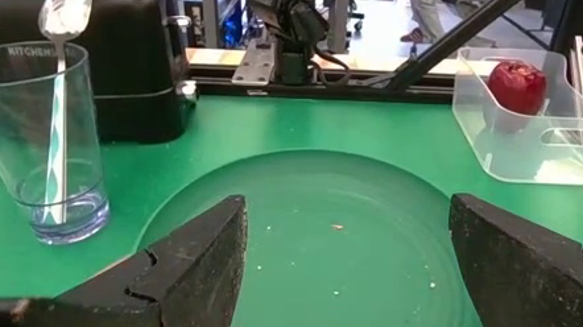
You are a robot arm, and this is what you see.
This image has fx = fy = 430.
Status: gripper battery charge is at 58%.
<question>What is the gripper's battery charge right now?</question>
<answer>The gripper's battery charge is at 58%.</answer>
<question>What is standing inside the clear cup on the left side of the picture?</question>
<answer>A spoon</answer>
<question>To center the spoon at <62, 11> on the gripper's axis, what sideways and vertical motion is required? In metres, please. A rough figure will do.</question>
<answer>Left by 0.21 m and up by 0.04 m</answer>
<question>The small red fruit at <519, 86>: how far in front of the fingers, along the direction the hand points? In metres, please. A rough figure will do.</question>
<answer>0.37 m</answer>
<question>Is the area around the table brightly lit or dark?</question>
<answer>Brightly lit</answer>
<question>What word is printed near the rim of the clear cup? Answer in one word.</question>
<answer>Kitchen</answer>
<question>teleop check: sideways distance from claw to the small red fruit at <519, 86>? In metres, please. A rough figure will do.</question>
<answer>Right by 0.22 m</answer>
